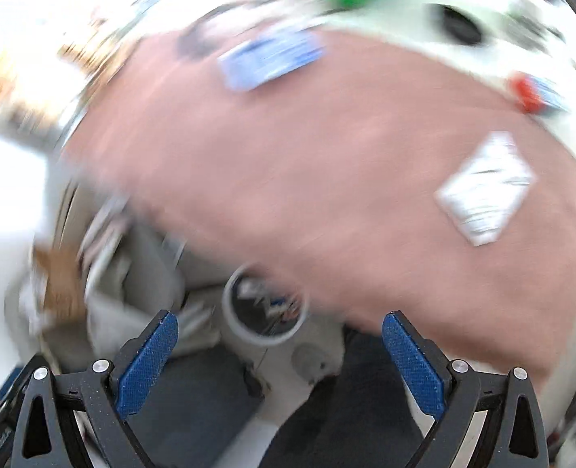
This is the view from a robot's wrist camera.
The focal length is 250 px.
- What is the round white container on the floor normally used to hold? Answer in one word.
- Rubbish
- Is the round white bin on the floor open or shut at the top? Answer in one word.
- Open
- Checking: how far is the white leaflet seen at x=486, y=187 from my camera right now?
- 17.3 cm
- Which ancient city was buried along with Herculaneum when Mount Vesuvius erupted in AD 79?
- Pompeii
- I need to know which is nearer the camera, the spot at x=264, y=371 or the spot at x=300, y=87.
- the spot at x=300, y=87
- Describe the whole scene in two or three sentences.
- A blurry, tilted view looks down on a brown tabletop with a pale rectangular item and a bluish item lying on it. Below the table's edge are a round white bin on the floor, dark fabric that looks like clothing, and some pale grey shapes to the left. Black gripper parts with blue pads show along the bottom of the picture.
